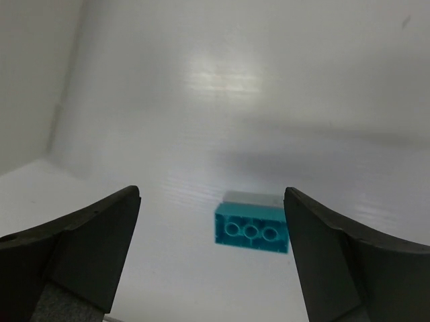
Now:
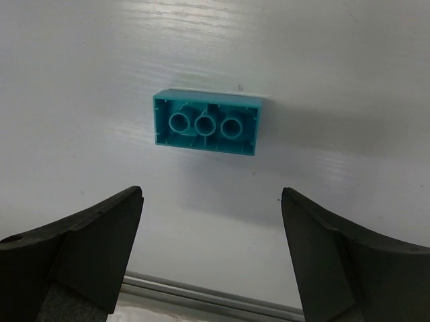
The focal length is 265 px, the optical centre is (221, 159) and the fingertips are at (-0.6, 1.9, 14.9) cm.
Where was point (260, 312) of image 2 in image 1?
out of view
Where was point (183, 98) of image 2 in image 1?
[235, 214]
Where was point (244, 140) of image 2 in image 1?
[279, 243]
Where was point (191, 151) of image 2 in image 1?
[241, 250]
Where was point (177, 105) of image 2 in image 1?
[233, 219]
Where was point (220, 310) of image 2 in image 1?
out of view
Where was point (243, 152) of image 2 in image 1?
[279, 251]
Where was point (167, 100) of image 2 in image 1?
[224, 215]
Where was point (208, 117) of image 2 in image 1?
[253, 226]
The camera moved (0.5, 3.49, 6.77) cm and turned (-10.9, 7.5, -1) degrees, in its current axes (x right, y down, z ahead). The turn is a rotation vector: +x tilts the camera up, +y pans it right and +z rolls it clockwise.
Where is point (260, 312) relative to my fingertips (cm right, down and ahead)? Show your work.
Same point in image 1: out of view, so can't triangulate
Estimated depth ≈ 26.1 cm
Right of the camera ≈ 3.9 cm
Down from the camera ≈ 15.4 cm
From the fingertips = (right, down, depth) - fingertips = (3.9, 15.4, 26.1) - (-0.6, 1.9, 14.9) = (4.5, 13.5, 11.2) cm
Would the fingertips close on that exact spot? no
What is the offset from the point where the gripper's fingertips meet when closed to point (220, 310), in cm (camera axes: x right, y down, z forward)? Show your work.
Same point in image 1: out of view, so can't triangulate
Estimated depth ≈ 26.8 cm
Right of the camera ≈ 0.0 cm
Down from the camera ≈ 15.5 cm
From the fingertips = (right, down, depth) - fingertips = (0.0, 15.5, 26.8) - (-0.6, 1.9, 14.9) = (0.6, 13.6, 11.9) cm
Would the fingertips close on that exact spot? no
